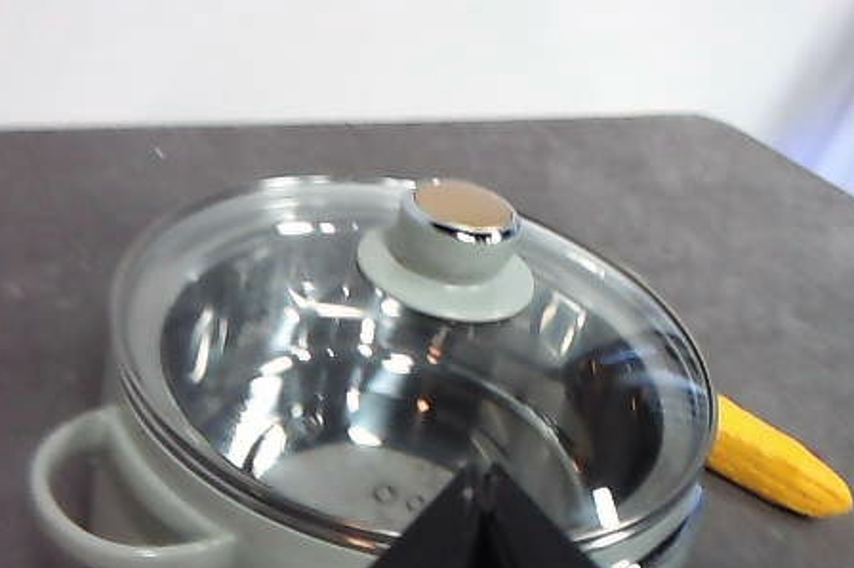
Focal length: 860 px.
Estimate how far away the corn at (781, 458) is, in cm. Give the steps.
Actual size ~ 4.1 cm
Endpoints: (759, 496), (794, 437)
Apparent size = sqrt((794 - 759)**2 + (496 - 437)**2) = 69 px
Depth = focal length * actual size / apparent size = 860 * 4.1 / 69 = 51.1 cm
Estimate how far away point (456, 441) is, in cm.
43.6
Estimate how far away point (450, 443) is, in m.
0.436
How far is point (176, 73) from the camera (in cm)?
72.3
